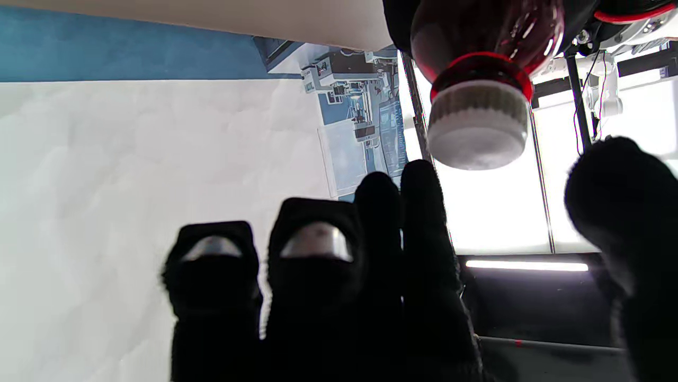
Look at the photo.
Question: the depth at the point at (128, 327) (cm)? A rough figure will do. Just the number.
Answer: 45

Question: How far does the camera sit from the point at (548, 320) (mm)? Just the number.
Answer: 2754

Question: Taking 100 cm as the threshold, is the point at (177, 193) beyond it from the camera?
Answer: no

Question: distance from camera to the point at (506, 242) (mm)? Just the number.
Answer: 2797

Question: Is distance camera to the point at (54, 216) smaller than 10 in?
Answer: no

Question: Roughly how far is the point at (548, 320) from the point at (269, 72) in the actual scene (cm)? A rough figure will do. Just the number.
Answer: 334

